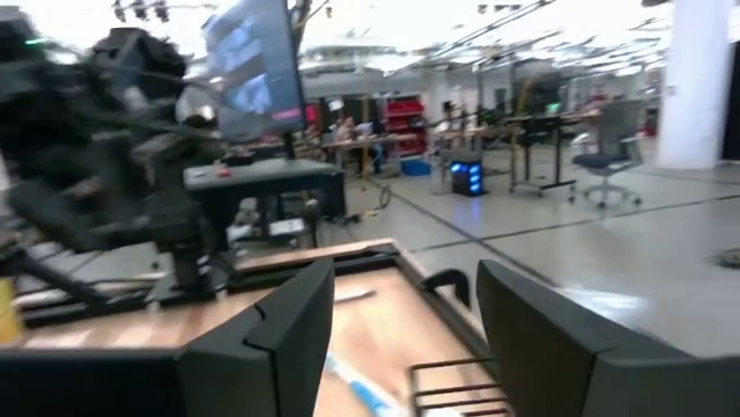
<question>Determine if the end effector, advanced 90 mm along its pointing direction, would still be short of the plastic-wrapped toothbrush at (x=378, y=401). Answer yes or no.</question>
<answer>Yes</answer>
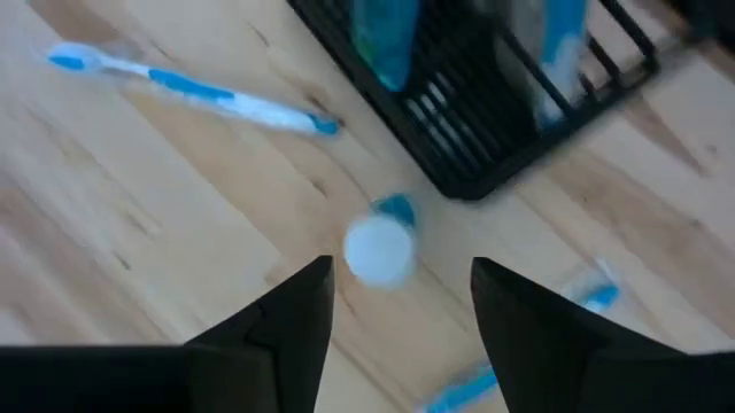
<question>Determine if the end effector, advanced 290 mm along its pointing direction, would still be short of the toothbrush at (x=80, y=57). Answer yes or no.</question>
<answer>No</answer>
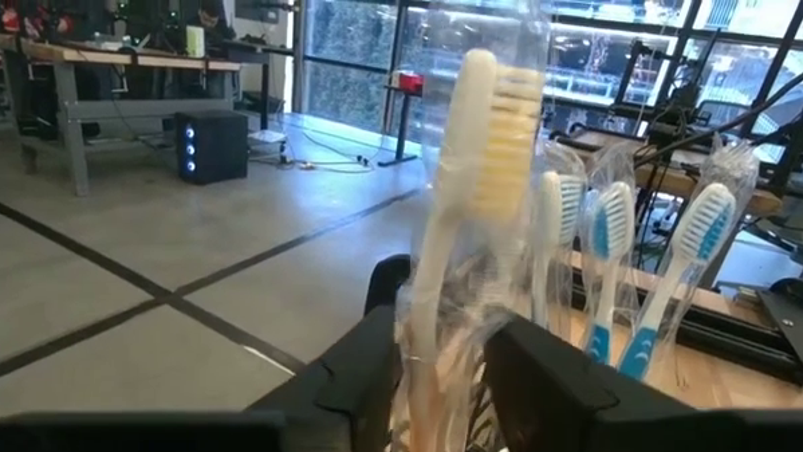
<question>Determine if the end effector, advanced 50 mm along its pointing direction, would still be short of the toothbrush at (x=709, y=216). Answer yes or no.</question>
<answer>Yes</answer>
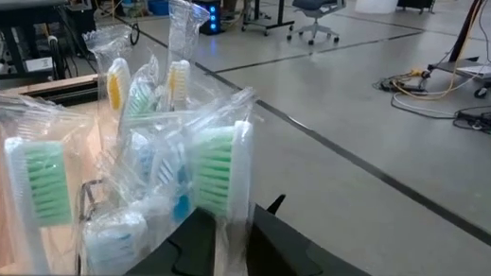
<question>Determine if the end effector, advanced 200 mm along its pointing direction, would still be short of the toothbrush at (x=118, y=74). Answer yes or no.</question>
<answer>No</answer>
